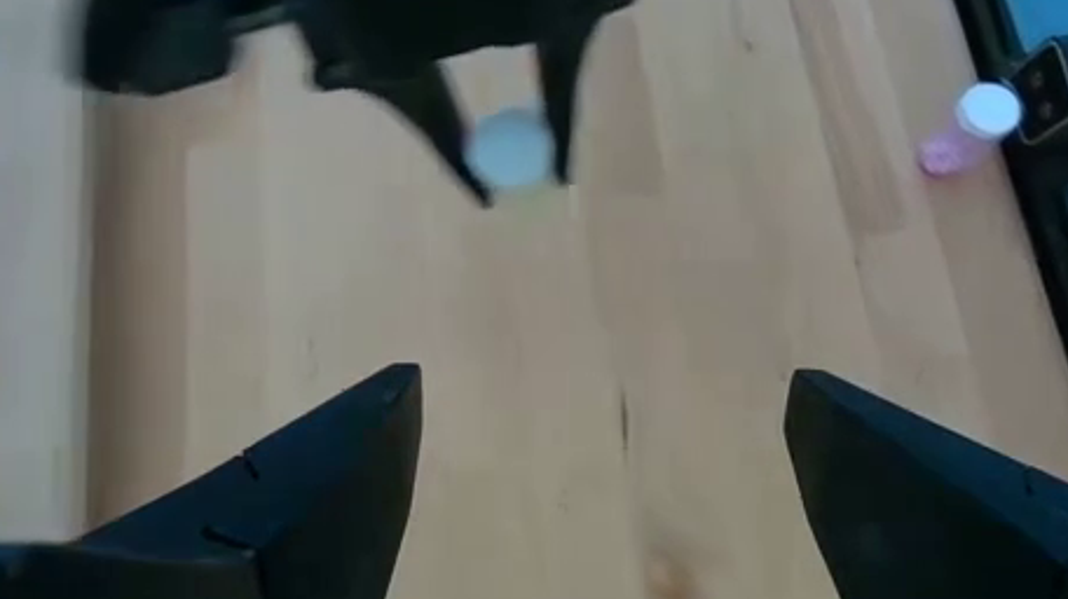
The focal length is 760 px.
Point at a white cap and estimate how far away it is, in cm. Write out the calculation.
Position in the image: (987, 113)
Edge pixels: (956, 111), (1022, 111)
Span in the image = 1022 - 956 = 66 px
Physical span ≈ 3.1 cm
Distance = focal length × physical span / span in the image = 760 × 3.1 / 66 = 35.7 cm
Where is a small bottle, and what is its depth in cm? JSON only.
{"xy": [956, 150], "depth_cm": 41.3}
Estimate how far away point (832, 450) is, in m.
0.092
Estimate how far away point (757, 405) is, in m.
0.398
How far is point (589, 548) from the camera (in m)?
0.385
